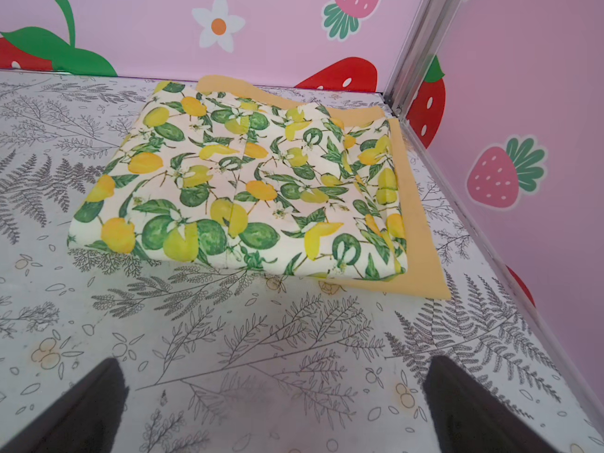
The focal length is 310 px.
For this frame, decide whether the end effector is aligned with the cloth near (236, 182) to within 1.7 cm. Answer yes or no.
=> no
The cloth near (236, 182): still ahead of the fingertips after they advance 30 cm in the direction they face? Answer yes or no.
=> no
